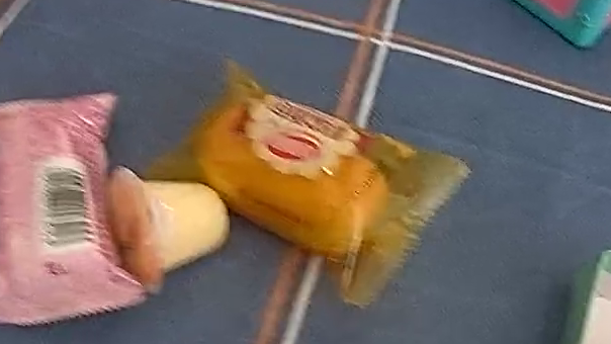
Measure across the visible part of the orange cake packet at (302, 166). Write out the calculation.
True span ~ 9.6 cm
Edge pixels: (208, 107), (417, 238)
Apparent span = sqrt((417 - 208)**2 + (238 - 107)**2) = 247 px
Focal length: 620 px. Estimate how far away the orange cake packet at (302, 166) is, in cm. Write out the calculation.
Distance from the camera = focal length * true span / apparent span = 620 * 9.6 / 247 = 24.1 cm
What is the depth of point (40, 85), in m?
0.299
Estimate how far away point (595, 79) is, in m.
0.307
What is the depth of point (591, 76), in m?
0.308
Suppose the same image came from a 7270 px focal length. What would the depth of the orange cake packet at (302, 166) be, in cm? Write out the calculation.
Distance from the camera = focal length * true span / apparent span = 7270 * 9.6 / 247 = 282.6 cm
